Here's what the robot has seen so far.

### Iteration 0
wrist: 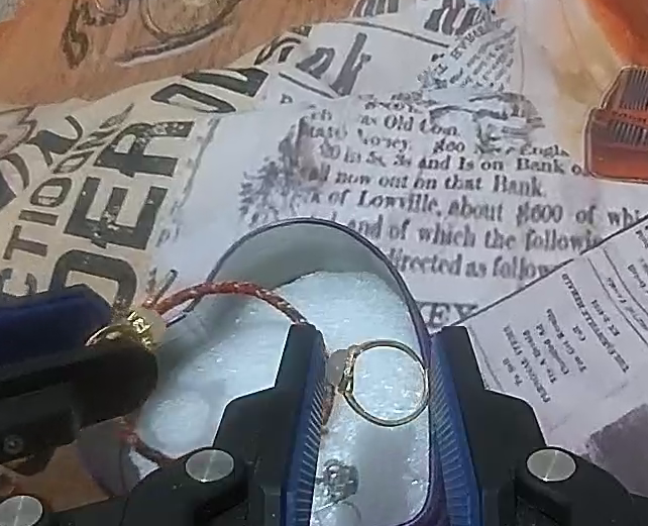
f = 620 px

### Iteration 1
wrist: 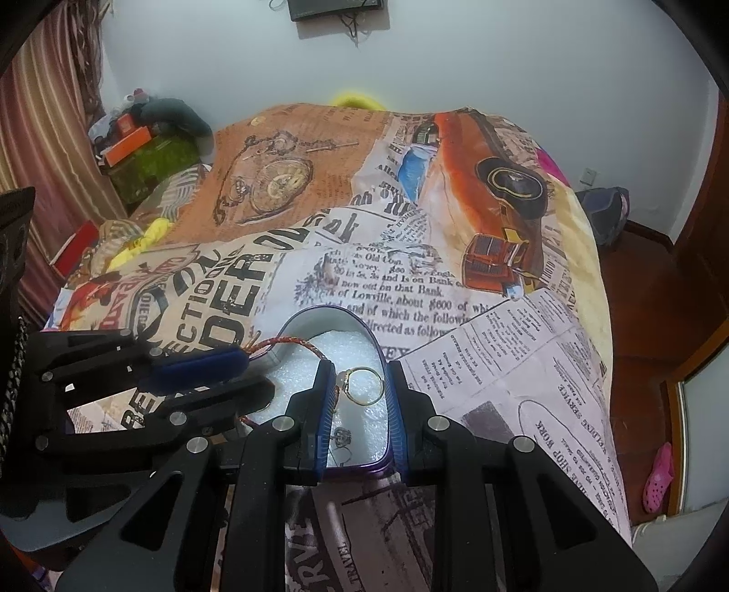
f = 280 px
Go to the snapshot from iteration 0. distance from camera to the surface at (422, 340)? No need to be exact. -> 6 inches.
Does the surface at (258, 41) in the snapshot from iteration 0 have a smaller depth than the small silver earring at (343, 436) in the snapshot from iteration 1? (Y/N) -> N.
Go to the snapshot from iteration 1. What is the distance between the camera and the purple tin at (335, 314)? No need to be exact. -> 6 inches.
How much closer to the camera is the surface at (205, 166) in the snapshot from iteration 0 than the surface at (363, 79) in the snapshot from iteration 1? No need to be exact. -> 28 inches.
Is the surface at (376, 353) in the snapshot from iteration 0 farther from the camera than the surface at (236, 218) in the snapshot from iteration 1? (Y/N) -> N.
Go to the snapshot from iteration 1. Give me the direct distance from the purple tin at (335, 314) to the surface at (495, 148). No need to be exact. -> 20 inches.
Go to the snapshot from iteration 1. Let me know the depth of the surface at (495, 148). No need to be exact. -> 17 inches.
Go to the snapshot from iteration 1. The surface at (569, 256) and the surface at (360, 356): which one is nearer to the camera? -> The surface at (360, 356).
